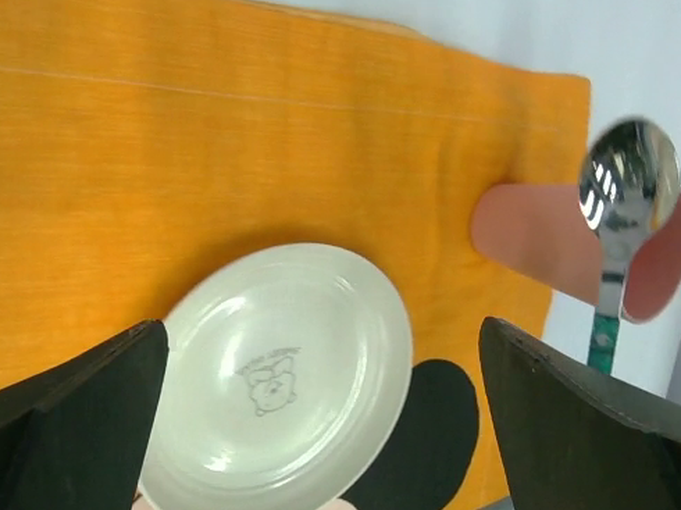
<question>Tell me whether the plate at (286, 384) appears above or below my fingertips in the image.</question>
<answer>below</answer>
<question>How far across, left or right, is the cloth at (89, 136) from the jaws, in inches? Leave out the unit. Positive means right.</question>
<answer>-4</answer>
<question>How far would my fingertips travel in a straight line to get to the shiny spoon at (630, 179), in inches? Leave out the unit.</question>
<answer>7</answer>
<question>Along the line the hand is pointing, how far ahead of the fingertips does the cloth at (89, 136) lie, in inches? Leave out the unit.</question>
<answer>5</answer>
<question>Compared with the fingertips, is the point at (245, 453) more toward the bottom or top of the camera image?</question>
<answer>bottom</answer>
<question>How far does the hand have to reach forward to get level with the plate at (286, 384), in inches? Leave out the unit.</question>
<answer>4</answer>
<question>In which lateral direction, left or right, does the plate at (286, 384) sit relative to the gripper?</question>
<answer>left</answer>
